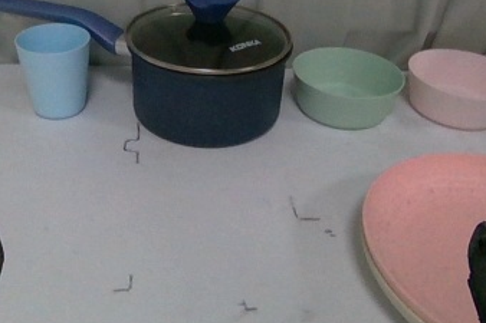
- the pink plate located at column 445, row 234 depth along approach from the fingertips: 26.5 centimeters
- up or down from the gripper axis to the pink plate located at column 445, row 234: down
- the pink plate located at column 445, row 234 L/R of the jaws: right
